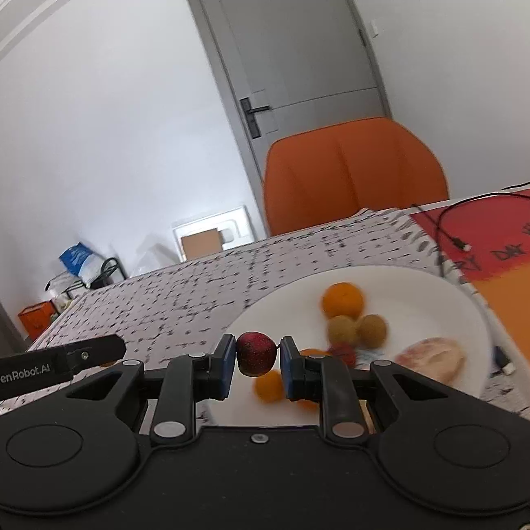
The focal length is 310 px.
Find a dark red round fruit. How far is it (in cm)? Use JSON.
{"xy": [256, 353], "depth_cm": 12.4}
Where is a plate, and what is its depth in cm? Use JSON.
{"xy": [435, 294], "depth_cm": 21.8}
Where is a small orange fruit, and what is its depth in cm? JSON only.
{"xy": [268, 386], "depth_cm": 20.6}
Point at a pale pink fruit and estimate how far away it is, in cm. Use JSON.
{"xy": [433, 358], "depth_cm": 17.1}
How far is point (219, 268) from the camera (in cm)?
48.5
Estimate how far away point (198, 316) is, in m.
0.36
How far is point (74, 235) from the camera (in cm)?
187.0
